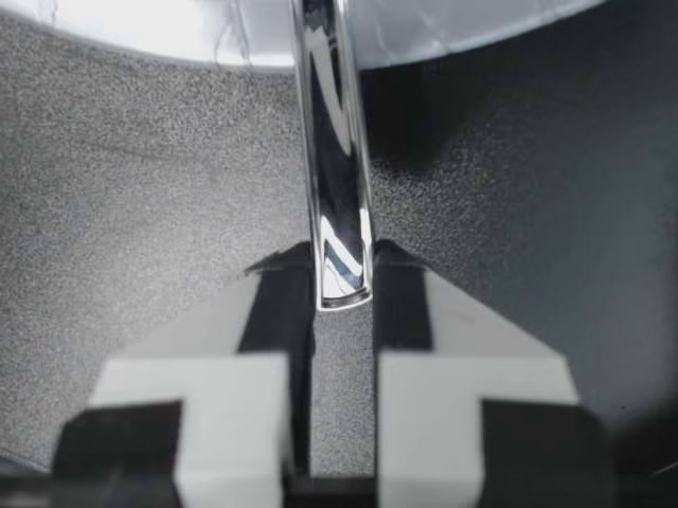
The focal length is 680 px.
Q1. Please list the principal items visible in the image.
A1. Gripper fingers, shiny metal handle, white object, dark speckled surface

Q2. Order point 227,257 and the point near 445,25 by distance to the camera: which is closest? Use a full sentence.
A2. Of point 227,257 and the point near 445,25, the lower depth value goes to the point near 445,25.

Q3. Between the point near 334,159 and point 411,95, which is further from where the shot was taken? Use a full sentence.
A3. Of point 411,95 and the point near 334,159, the one farther from the camera is point 411,95.

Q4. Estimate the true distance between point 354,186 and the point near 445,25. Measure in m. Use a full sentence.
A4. The distance from point 354,186 to the point near 445,25 is 0.03 meters.

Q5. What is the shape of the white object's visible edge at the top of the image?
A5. Curved

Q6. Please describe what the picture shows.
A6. Two black and white gripper fingers are positioned on either side of the end of a shiny metal handle, which extends from a white object with a curved edge above a dark speckled surface.

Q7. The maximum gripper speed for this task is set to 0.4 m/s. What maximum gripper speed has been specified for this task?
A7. 0.4 m/s

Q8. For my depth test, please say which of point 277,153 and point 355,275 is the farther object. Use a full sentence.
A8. In this photo, of point 277,153 and point 355,275, the more distant one is point 277,153.

